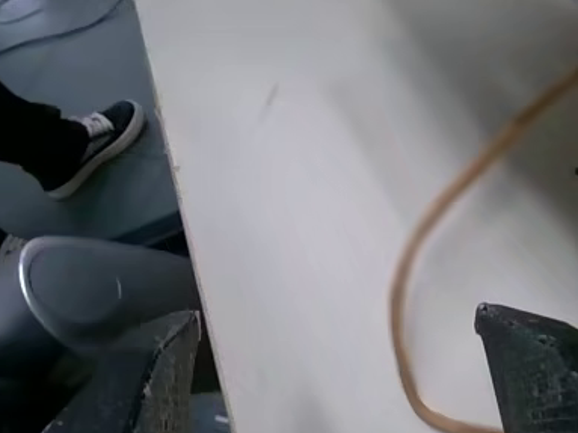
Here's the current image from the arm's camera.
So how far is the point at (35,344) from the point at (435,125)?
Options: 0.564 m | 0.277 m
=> 0.277 m
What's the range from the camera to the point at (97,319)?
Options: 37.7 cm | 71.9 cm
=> 37.7 cm
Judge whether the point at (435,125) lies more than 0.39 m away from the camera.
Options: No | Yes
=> No
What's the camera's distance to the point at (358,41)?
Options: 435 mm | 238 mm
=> 238 mm
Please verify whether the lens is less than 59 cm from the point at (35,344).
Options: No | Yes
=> Yes
